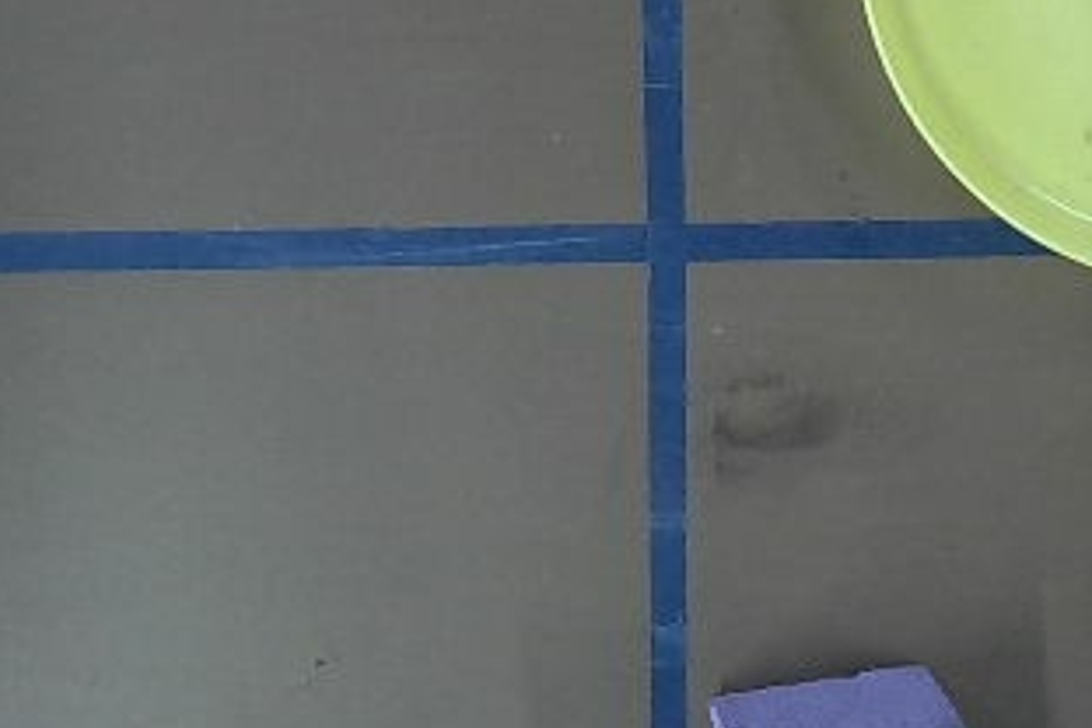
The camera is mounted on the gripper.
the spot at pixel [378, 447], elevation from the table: 0 centimeters
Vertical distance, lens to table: 42 centimeters
